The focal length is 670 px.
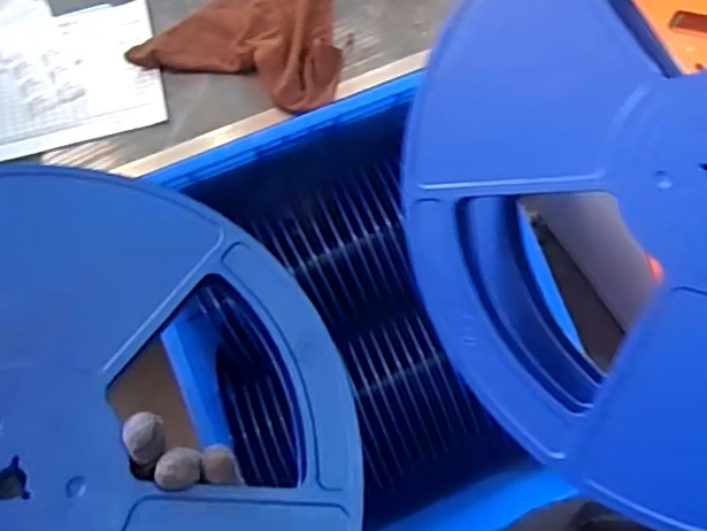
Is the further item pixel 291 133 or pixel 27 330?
pixel 291 133

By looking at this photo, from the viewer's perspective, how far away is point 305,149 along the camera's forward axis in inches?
38.47

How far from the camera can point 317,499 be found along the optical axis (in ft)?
1.208

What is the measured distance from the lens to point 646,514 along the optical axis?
332mm

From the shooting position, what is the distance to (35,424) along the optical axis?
346 millimetres

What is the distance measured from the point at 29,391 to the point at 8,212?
0.092 metres

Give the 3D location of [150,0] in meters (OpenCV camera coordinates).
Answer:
(-0.298, -0.391, 0.964)

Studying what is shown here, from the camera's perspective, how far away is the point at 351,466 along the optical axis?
37.9 cm

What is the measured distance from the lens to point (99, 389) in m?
0.356

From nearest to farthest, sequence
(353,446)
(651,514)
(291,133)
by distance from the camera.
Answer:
(651,514)
(353,446)
(291,133)

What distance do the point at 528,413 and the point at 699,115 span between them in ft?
0.554

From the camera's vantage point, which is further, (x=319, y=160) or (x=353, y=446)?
(x=319, y=160)

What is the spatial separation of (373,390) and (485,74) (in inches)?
26.19

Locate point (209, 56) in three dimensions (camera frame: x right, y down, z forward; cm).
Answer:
(-20.1, -29.7, 93.2)

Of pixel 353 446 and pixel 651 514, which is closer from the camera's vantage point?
pixel 651 514

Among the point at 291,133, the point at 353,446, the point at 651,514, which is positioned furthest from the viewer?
the point at 291,133

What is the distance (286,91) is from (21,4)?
41.1cm

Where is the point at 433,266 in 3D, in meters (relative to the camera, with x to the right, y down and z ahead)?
(0.044, -0.001, 0.367)

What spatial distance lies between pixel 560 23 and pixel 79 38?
82.2cm

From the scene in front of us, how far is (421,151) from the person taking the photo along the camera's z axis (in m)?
0.367

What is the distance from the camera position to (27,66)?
37.24 inches

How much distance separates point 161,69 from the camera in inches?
37.01

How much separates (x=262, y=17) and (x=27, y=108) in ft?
1.134
